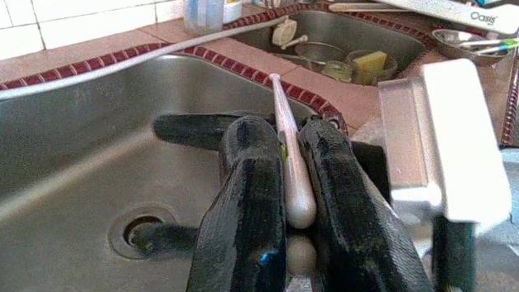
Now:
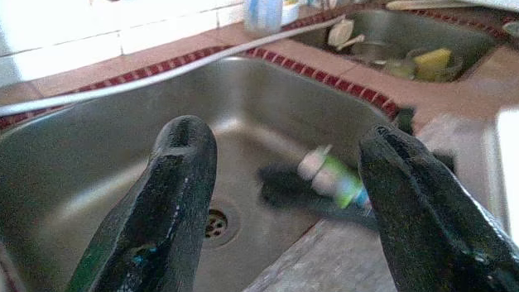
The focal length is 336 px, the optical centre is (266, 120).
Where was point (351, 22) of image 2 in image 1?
[295, 22]
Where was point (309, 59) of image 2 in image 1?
[250, 59]
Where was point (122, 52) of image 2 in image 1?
[43, 47]
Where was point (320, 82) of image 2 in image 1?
[260, 83]
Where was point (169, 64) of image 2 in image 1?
[99, 61]
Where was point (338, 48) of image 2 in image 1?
[282, 47]
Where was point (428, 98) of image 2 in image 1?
[363, 101]
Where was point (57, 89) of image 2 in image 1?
out of view
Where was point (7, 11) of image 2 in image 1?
out of view
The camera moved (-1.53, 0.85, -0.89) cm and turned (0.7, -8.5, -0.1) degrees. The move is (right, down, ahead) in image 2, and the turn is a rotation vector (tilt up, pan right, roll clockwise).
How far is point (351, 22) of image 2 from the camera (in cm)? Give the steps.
Match in image 1: (295, 22)
Lens distortion: small
With the camera's turn undone = (295, 22) rotated by (-0.7, 8.5, 0.1) degrees = (346, 24)
Shift in x = 346 − 351 = -5 px, too small to triangulate
Depth ≈ 78.8 cm
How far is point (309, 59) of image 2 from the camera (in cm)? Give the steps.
Match in image 1: (250, 59)
Lens distortion: small
With the camera's turn undone = (250, 59) rotated by (-0.7, 8.5, 0.1) degrees = (300, 63)
Shift in x = 300 − 309 = -9 px, too small to triangulate
Depth ≈ 53.2 cm
